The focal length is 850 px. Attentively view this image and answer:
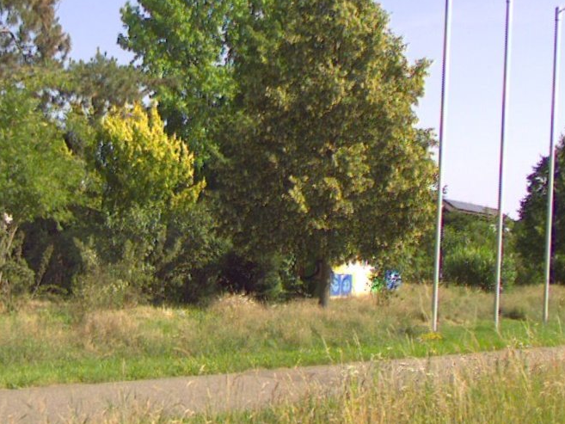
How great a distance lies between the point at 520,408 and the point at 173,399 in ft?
10.4

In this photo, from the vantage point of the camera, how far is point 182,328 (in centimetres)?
1370

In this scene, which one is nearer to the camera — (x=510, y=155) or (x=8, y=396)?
(x=8, y=396)

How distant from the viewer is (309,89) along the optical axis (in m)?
21.2

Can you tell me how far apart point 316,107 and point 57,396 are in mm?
13286

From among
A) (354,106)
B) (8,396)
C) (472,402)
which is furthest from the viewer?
(354,106)

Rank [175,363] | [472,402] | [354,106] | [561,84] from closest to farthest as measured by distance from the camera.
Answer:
[472,402] < [175,363] < [354,106] < [561,84]

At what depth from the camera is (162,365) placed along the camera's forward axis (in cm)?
1074

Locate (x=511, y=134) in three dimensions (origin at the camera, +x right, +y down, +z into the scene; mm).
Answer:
(5177, -1719, 22269)

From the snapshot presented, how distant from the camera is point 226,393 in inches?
350

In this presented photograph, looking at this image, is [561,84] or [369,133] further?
[561,84]

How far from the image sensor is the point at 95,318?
39.9ft

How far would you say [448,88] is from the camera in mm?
22984

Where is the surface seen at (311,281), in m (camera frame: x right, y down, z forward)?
(1.00, 2.56, 33.59)

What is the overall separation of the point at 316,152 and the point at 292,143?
3074 mm

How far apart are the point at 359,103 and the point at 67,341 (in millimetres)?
10776

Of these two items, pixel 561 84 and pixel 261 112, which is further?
pixel 561 84

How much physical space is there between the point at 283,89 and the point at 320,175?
7.14ft

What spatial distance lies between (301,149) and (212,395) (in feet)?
46.2

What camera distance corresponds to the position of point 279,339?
14.3 meters

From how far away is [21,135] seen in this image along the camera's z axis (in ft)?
47.5

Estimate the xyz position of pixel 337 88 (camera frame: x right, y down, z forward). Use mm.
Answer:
(1138, -2660, 20266)

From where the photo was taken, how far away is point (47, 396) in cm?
801
